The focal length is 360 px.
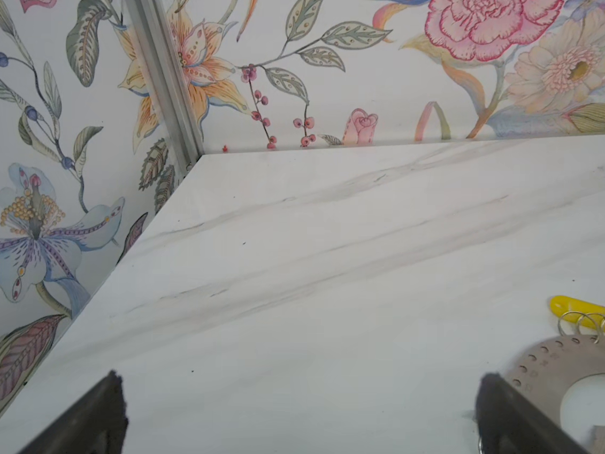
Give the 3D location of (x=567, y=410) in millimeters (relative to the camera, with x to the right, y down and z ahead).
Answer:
(154, 99, 220)

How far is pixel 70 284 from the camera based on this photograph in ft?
1.291

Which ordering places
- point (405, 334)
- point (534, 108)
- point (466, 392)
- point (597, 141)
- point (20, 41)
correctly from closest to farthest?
point (466, 392) → point (405, 334) → point (20, 41) → point (597, 141) → point (534, 108)

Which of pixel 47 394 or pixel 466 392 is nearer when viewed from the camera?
pixel 466 392

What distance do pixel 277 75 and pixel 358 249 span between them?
0.959 ft

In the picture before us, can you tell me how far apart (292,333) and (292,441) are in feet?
0.238

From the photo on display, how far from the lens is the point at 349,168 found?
1.519 feet

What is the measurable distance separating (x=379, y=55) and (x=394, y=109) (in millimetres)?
76

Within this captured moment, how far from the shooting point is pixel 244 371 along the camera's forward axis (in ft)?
0.878

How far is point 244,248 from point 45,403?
0.188m

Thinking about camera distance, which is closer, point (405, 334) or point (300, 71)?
point (405, 334)

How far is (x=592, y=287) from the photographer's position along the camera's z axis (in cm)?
28.0

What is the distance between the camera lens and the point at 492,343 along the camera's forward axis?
0.843ft

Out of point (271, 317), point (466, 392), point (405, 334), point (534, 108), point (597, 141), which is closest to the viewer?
point (466, 392)

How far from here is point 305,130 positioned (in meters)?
0.553

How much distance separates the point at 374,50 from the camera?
1.539 ft

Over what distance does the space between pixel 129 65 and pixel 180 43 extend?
82 mm

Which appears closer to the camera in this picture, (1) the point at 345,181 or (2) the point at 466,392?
(2) the point at 466,392

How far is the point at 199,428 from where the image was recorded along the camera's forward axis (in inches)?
9.51

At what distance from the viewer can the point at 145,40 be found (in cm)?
48.0

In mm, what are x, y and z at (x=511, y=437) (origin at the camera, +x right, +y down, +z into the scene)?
(47, 43, 85)

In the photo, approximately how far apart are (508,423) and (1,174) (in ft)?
1.313

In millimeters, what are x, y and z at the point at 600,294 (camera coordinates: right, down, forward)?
(223, 46, 275)
